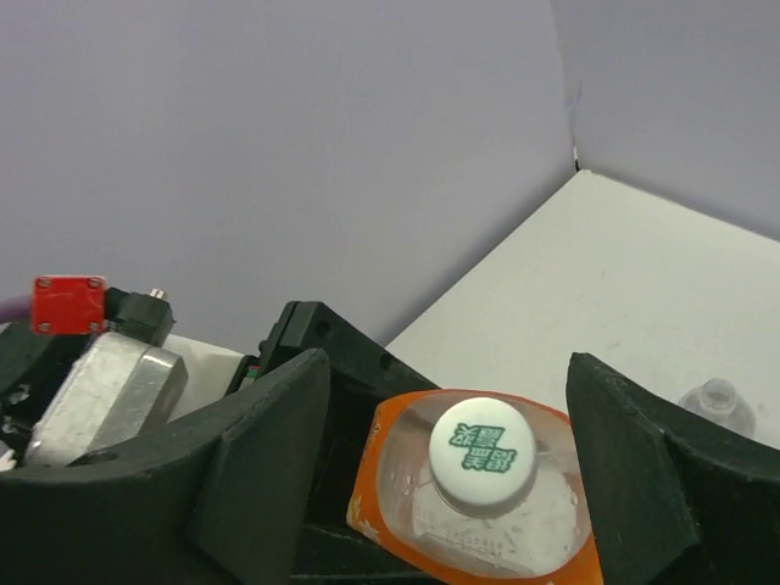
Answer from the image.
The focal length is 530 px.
Is it wrong to say that the bottle at pixel (713, 401) sits right of the white cap at pixel (480, 441) from the camera's point of view?
A. no
B. yes
A.
If the arm carries something sideways from the white cap at pixel (480, 441) to the bottle at pixel (713, 401), which direction does it move across the picture, left or right?
A. left
B. right
B.
If the camera's view of one object were obstructed by the other after lining them up, which would be getting obstructed, the white cap at pixel (480, 441) or the bottle at pixel (713, 401)?
A. the bottle
B. the white cap
A.
